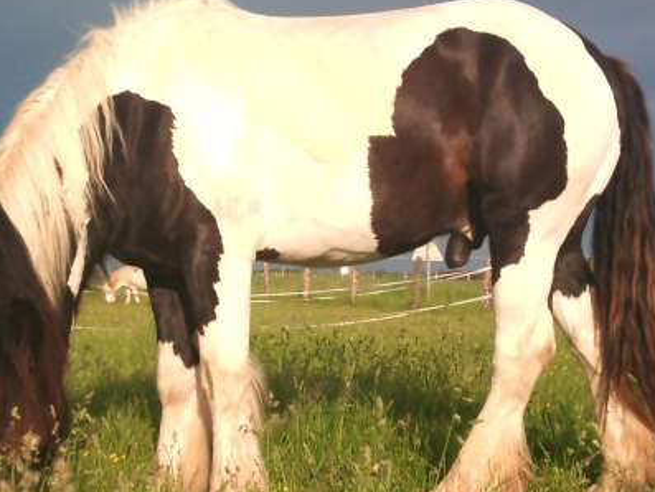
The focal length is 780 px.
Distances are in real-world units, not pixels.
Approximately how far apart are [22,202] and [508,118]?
7.72ft

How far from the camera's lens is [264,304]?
923 inches

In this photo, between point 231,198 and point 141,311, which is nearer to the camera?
point 231,198

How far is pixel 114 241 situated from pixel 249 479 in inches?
53.8

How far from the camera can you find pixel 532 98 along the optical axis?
4.03 meters

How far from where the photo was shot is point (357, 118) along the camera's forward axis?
155 inches

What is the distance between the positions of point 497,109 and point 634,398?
1.69 metres

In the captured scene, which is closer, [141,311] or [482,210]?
[482,210]

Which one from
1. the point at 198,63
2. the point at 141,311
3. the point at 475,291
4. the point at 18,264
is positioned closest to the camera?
the point at 18,264

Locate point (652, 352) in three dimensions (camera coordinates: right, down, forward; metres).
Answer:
(1.77, 0.58, 4.25)

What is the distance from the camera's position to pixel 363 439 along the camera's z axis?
14.3ft

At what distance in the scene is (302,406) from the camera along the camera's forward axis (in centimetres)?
481

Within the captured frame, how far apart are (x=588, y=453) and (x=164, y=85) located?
3.10 meters

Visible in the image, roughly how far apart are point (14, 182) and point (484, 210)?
227 cm

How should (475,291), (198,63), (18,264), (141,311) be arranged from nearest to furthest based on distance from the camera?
(18,264), (198,63), (141,311), (475,291)

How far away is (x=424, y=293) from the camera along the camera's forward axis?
2717 centimetres

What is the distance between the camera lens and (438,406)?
18.3 feet

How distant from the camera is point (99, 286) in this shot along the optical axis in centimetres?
432

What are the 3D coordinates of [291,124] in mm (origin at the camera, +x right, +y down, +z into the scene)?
(-177, -580, 3846)

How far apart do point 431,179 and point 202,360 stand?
1.48 metres

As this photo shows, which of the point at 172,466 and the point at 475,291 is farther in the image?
the point at 475,291

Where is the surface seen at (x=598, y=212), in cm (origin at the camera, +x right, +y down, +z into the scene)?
(155, -19, 453)

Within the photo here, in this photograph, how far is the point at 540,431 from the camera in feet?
16.3
